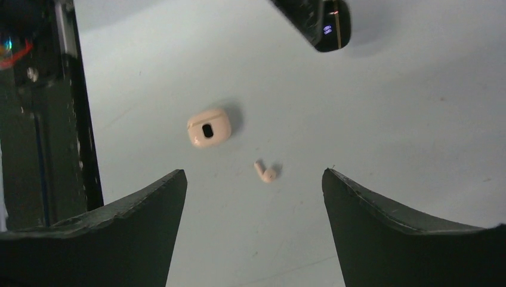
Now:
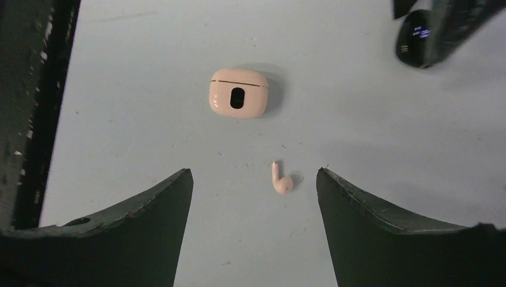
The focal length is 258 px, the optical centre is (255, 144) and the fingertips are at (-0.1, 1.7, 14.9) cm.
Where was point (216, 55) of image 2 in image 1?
[186, 111]
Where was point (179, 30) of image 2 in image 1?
[155, 106]
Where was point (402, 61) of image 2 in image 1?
[322, 51]
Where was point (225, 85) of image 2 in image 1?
[196, 127]
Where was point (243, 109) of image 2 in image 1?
[215, 136]
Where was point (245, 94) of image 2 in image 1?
[211, 126]
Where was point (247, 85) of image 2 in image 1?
[210, 119]
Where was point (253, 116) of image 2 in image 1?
[225, 138]
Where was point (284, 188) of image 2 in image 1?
[269, 177]
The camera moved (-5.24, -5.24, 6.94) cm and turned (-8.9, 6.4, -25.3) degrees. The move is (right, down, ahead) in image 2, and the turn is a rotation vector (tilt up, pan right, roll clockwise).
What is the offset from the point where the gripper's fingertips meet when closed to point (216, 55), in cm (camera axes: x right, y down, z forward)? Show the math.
Match in image 1: (186, 111)
Lens distortion: small
Without the rotation = (186, 111) rotated by (8.9, -6.4, 25.3) degrees = (183, 33)
Disparity in x = 183 - 216 = -33 px
Pixels from centre = 183 - 255 = -72 px
Depth = (focal length × move right - pixels from centre × move ahead) / disparity = (258 × (-5.24) - (-72) × 6.94) / (-33) = (-1351.92 - (-499.68)) / (-33) = -852.24 / (-33) = 25.8 cm
Right of the camera = (x - centre x) × depth / focal length = (216 - 255) × 25.8 / 258 = -3.9 cm
Down from the camera = (y - centre y) × depth / focal length = (55 - 144) × 25.8 / 258 = -8.9 cm
From the fingertips = (right, down, depth) - fingertips = (-3.9, -8.9, 25.8) - (-0.1, 1.7, 14.9) = (-3.8, -10.6, 10.9) cm
Would closing now pinch that exact spot? no
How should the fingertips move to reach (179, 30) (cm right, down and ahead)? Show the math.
Match in image 1: (155, 106)
Lens distortion: small
Without the rotation = (155, 106) rotated by (8.9, -6.4, 25.3) degrees = (153, 12)
Disparity in x = 153 - 179 = -26 px
Pixels from centre = 153 - 255 = -102 px
Depth = (focal length × move right - pixels from centre × move ahead) / disparity = (258 × (-5.24) - (-102) × 6.94) / (-26) = (-1351.92 - (-707.88)) / (-26) = -644.04 / (-26) = 24.8 cm
Right of the camera = (x - centre x) × depth / focal length = (179 - 255) × 24.8 / 258 = -7.3 cm
Down from the camera = (y - centre y) × depth / focal length = (30 - 144) × 24.8 / 258 = -11.0 cm
From the fingertips = (right, down, depth) - fingertips = (-7.3, -11.0, 24.8) - (-0.1, 1.7, 14.9) = (-7.2, -12.7, 9.9) cm
Would closing now pinch that exact spot? no
